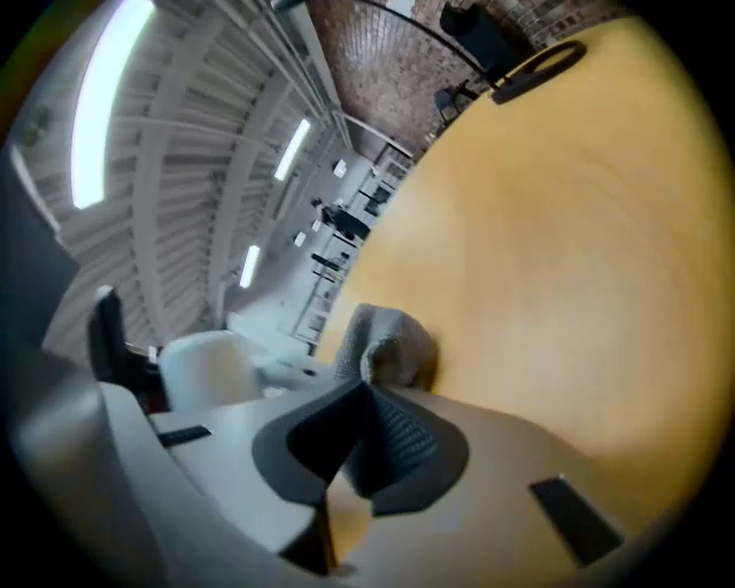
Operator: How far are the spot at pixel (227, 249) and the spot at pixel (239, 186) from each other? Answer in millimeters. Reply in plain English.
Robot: distance from the spot at pixel (227, 249) to the spot at pixel (239, 186) is roughly 1214 millimeters
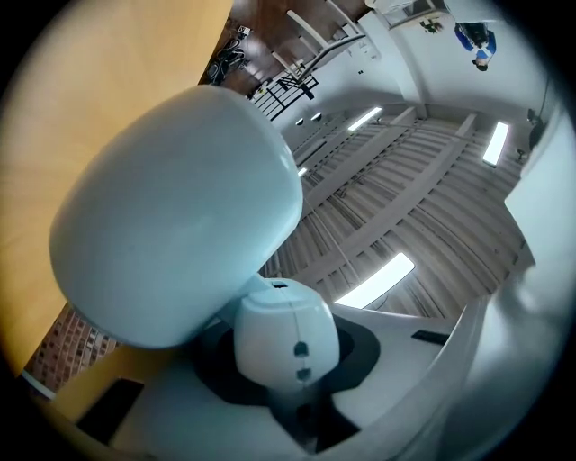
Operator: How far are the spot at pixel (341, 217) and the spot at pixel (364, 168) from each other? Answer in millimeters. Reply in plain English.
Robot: distance from the spot at pixel (341, 217) to the spot at pixel (364, 168) is roughly 1393 millimeters
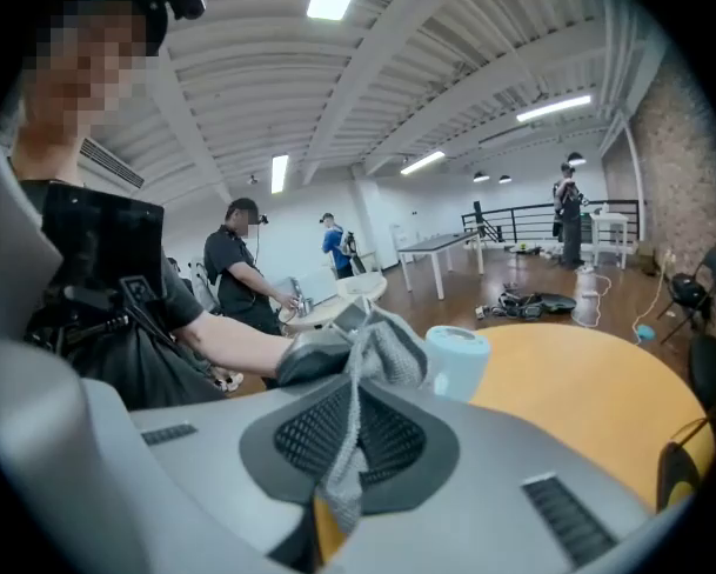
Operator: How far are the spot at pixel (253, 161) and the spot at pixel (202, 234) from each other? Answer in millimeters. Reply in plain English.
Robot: distance from the spot at pixel (253, 161) to the spot at pixel (202, 234) is roughly 1859 millimeters
